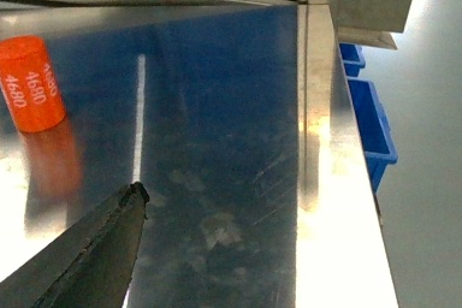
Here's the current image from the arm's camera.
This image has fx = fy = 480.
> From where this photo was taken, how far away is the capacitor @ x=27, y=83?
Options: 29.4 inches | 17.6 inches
17.6 inches
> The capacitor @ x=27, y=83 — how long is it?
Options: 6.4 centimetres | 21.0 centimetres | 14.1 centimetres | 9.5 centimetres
9.5 centimetres
